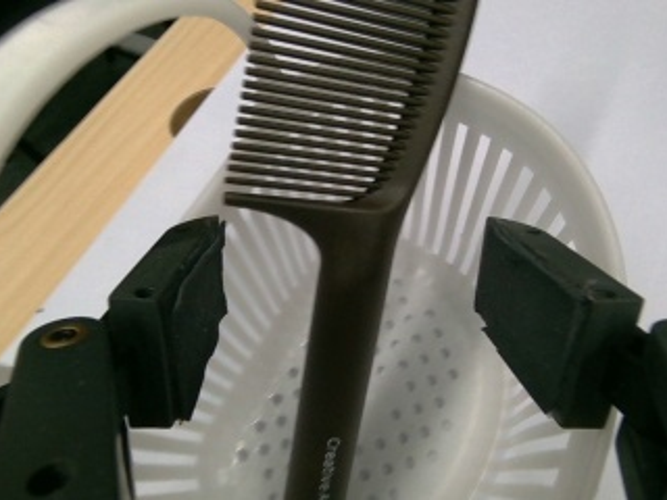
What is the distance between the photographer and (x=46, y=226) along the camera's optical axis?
0.262m

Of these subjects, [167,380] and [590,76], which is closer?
[167,380]

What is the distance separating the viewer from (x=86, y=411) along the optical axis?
0.056 m

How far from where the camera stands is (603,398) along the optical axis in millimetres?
76

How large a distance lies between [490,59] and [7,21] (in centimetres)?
88.0

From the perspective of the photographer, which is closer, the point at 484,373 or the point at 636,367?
the point at 636,367

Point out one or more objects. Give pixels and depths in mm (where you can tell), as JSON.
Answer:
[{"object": "dark brown comb", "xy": [349, 107], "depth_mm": 94}, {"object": "white slotted basket", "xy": [549, 146]}]

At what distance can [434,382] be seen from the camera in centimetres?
16.6

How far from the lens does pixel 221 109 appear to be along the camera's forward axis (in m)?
0.252

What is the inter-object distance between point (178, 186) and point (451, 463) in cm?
17.7

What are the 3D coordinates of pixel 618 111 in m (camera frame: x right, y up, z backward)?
(0.135, 0.066, -0.216)

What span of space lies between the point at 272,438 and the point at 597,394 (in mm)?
117

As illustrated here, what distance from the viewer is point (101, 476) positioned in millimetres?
48

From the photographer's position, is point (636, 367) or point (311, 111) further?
point (311, 111)

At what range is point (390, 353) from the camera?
17.3cm

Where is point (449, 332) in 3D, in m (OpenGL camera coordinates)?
(0.044, -0.031, -0.174)

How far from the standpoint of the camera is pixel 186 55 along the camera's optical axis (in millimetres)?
310

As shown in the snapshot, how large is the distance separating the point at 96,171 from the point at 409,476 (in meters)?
0.243
